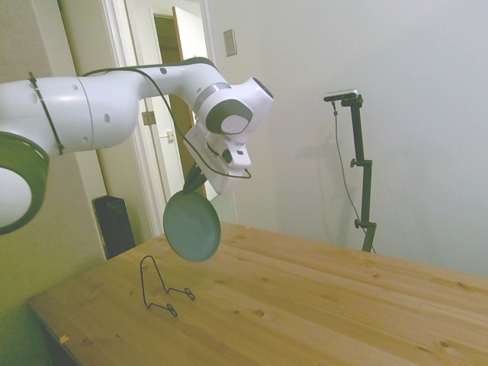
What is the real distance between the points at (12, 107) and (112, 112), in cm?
11.5
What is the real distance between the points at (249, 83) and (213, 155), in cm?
19.7
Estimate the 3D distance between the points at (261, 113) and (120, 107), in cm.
30.8
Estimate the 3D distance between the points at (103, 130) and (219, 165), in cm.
31.8
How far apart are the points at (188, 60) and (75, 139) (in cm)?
29.9
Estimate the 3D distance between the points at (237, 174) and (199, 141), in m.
0.143
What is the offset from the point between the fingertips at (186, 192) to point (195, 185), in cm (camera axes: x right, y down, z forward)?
3.0, -1.9, -3.2
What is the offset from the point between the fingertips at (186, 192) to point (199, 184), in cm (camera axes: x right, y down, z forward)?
3.9, -2.1, -2.6
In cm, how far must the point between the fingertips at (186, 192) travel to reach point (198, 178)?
7.2
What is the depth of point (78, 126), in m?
0.413
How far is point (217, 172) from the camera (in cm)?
71.6
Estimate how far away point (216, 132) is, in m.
0.601
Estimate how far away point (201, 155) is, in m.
0.750
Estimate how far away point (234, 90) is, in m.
0.594
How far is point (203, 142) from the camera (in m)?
0.751
